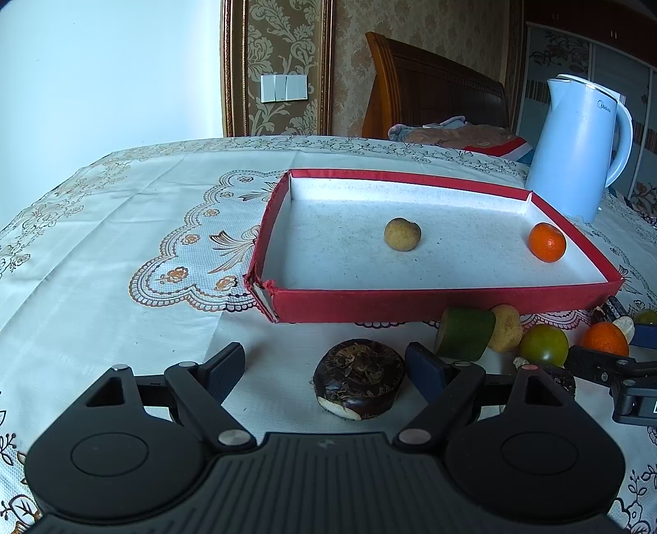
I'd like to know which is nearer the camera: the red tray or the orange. red tray
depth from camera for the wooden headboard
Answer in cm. 124.5
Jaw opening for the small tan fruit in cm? 3.0
